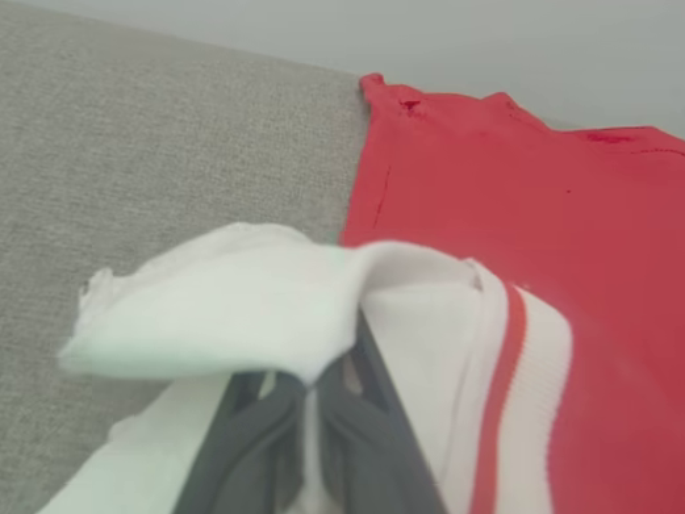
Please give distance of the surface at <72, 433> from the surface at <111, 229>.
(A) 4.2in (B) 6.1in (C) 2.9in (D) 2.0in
(C) 2.9in
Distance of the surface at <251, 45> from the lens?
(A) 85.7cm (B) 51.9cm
(B) 51.9cm
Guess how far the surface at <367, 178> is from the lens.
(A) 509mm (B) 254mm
(B) 254mm
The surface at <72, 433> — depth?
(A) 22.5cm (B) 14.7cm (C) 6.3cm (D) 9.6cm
(B) 14.7cm
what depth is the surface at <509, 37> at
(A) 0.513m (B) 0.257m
(A) 0.513m
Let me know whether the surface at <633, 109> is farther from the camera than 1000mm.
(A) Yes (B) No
(B) No
